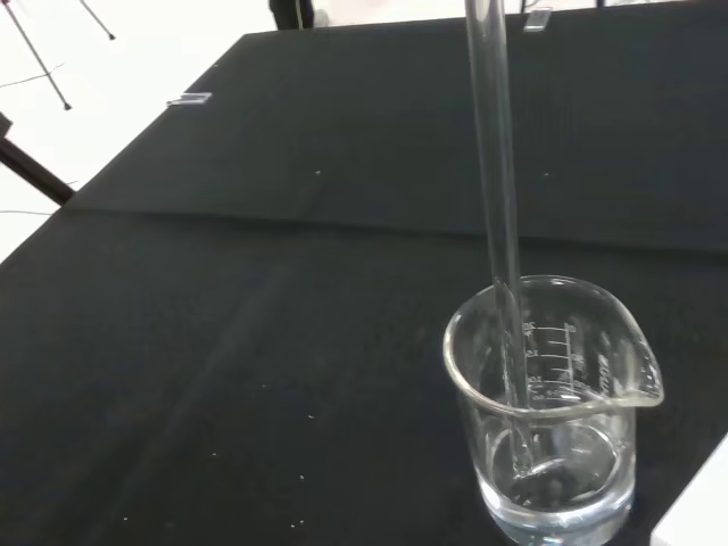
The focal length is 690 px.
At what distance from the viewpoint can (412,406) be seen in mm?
362

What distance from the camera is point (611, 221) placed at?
435 mm

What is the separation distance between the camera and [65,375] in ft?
1.453

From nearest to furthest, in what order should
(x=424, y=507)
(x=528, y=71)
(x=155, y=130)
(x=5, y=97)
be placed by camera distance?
(x=424, y=507) < (x=528, y=71) < (x=155, y=130) < (x=5, y=97)

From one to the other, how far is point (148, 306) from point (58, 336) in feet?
0.207

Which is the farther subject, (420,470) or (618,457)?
(420,470)

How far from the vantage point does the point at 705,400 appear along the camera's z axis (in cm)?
32.7

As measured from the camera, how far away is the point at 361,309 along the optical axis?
1.399 feet

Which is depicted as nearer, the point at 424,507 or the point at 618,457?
the point at 618,457

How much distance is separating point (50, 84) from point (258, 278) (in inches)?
115.86

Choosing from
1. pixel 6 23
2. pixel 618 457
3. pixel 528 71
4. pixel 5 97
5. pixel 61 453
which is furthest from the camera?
pixel 6 23

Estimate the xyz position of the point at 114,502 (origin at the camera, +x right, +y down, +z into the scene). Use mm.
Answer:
(-130, 118, 361)

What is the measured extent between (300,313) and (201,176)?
0.217 m

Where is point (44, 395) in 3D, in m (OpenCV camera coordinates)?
(-0.200, 0.075, 0.435)

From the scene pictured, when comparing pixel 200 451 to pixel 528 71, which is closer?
pixel 200 451

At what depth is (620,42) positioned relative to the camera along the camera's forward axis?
60.5cm

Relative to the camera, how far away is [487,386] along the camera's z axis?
0.289 m

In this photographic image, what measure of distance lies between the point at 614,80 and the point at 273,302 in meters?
0.330

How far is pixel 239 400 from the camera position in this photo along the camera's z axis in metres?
0.393

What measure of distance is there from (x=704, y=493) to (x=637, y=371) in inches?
1.85

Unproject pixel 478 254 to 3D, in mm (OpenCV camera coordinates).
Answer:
(70, -13, 440)

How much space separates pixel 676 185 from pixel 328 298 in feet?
0.764

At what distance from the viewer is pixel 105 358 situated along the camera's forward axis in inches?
17.58
